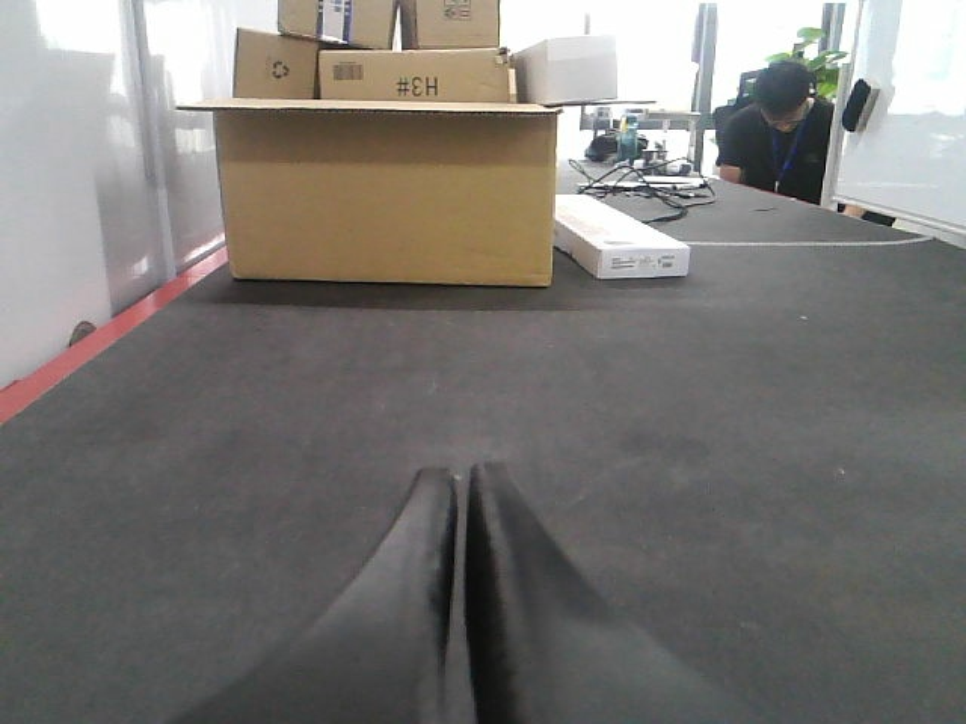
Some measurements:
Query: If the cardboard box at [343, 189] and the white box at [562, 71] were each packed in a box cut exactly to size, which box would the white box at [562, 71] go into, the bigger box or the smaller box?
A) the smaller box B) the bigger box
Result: A) the smaller box
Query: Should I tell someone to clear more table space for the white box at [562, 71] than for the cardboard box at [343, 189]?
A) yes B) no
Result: B) no
